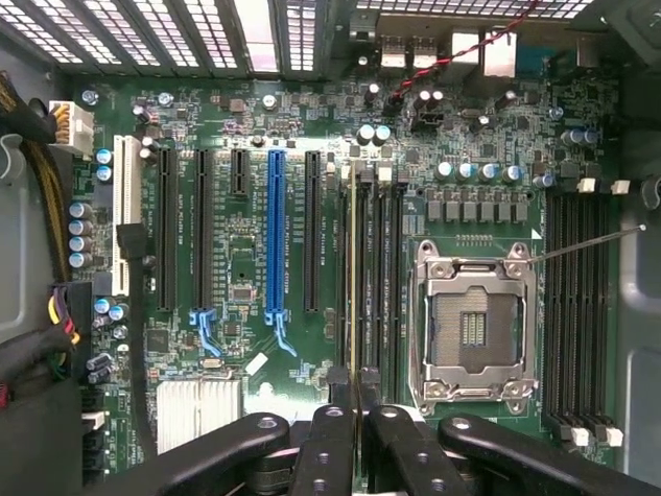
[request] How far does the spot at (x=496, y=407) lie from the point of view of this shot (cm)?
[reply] 24.2 cm
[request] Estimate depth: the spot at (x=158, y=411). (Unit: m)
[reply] 0.219 m
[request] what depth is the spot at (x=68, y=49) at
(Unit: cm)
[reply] 20.3 cm
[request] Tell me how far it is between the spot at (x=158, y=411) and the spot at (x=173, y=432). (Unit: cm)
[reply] 1.4 cm
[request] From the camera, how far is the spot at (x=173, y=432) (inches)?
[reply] 8.7 in
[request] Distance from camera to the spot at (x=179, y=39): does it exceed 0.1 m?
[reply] yes
